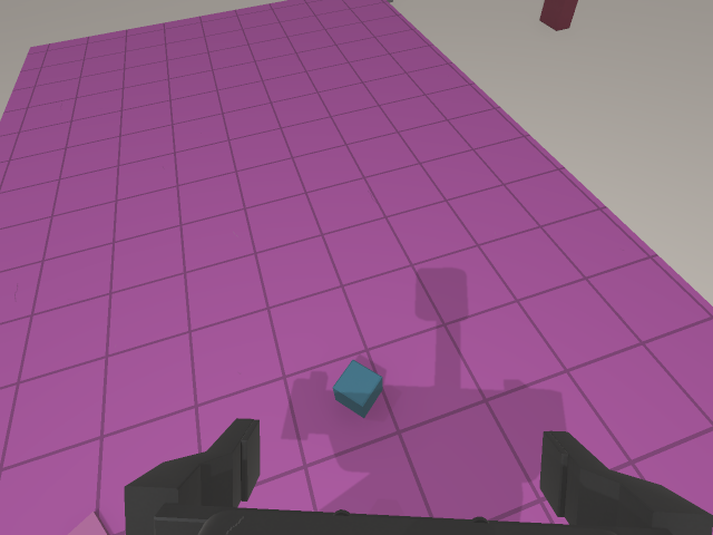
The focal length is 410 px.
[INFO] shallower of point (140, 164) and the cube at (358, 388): cube at (358, 388)
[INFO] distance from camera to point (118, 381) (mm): 267
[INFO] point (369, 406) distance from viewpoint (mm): 240
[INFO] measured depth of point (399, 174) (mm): 381
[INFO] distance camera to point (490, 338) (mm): 271
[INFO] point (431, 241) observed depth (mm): 327
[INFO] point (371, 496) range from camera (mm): 218
